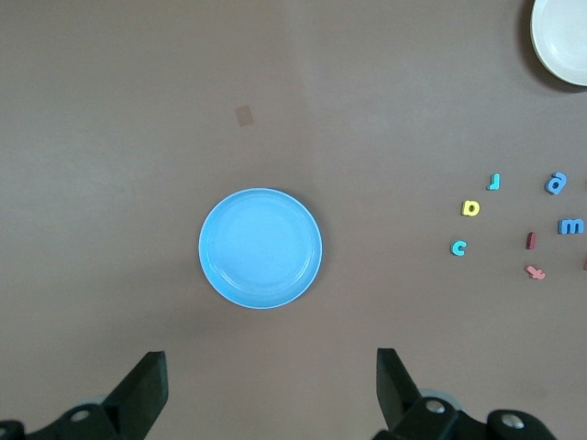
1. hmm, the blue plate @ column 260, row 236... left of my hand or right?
left
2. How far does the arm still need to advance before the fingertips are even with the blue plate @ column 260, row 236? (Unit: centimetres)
42.4
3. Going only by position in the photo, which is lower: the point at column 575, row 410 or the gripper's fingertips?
the point at column 575, row 410
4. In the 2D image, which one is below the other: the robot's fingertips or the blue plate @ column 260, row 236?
the robot's fingertips
